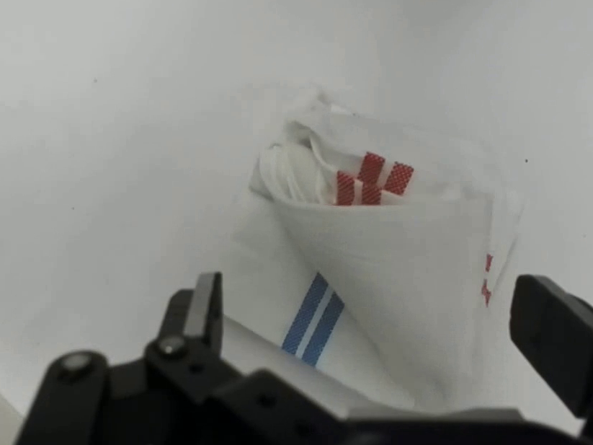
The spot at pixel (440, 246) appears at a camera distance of 24.9 cm.
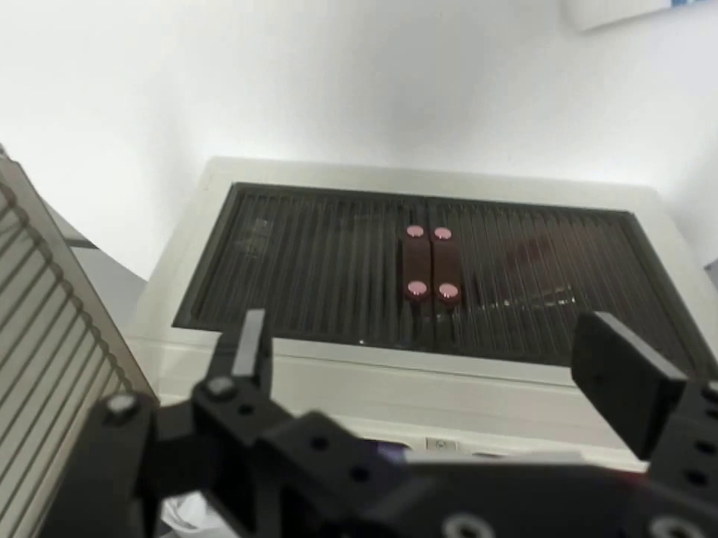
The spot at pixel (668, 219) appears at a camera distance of 55.3 cm.
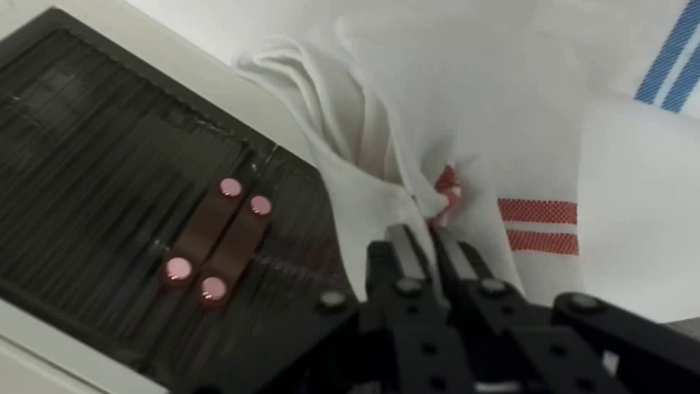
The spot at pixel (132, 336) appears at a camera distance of 29.3 cm.
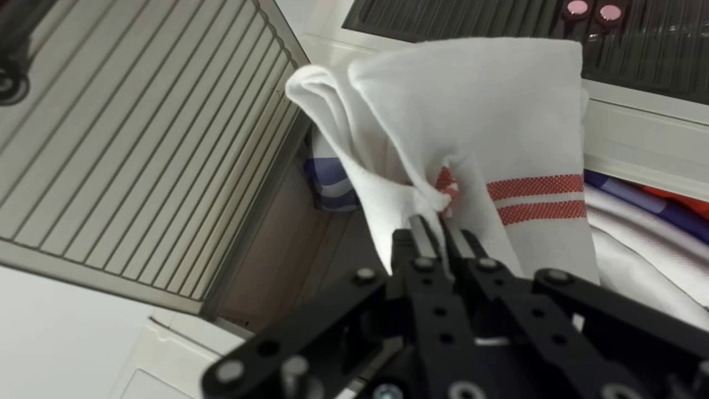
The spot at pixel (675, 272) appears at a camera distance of 31.4 cm.
